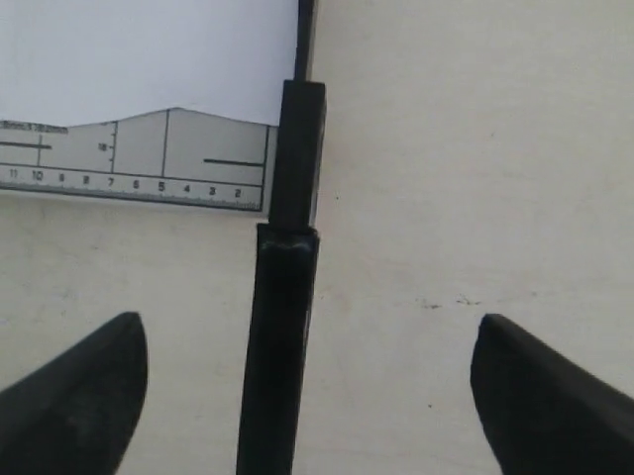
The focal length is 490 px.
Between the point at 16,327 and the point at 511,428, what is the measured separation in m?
0.232

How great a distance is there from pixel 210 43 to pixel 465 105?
0.114 metres

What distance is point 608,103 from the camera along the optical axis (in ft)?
0.707

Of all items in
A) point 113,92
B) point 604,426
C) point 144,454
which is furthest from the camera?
point 144,454

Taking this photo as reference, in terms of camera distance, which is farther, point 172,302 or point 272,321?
point 172,302

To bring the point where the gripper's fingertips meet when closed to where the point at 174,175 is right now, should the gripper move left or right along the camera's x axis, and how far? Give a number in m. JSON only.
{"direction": "left", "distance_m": 0.054}

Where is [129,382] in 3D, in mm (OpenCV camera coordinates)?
(-40, 38, 107)

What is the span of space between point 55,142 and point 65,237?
0.191 ft

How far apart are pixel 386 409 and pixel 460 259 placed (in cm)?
7.6

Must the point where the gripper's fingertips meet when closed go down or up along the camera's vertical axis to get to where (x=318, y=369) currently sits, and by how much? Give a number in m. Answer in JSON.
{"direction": "down", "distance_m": 0.040}

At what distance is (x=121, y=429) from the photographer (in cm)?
10.4

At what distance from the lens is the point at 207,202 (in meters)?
0.193

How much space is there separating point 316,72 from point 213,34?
0.053m

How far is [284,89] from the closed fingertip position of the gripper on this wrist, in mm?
92

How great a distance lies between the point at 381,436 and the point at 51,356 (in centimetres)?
16.3

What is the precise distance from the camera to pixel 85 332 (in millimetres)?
238

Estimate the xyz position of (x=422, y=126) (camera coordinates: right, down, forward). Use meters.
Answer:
(0.050, -0.038, 0.223)

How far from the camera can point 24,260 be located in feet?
0.786

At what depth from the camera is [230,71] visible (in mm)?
191

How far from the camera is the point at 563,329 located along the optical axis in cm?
21.9

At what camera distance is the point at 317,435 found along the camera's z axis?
0.229m

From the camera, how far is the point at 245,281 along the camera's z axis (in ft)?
0.756

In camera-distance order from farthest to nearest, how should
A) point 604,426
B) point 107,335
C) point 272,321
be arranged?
1. point 272,321
2. point 107,335
3. point 604,426

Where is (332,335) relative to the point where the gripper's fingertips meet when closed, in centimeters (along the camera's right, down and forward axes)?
(0.9, 2.4, 10.7)

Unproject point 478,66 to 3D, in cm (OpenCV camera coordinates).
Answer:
(7.5, -6.4, 22.0)

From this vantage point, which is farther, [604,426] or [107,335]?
[107,335]
